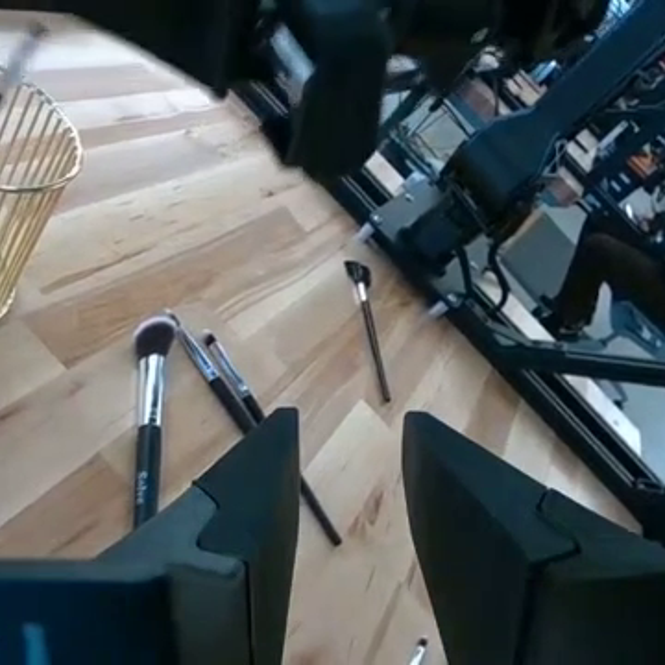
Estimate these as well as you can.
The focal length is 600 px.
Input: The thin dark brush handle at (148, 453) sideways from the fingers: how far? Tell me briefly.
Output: About 9.1 centimeters to the left.
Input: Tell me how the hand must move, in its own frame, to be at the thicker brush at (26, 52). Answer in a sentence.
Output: Move the gripper 21.3 centimeters to the left, 10.2 centimeters up and 37.2 centimeters forward.
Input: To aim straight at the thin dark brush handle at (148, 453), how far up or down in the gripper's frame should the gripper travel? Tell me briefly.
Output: 10.4 centimeters down.
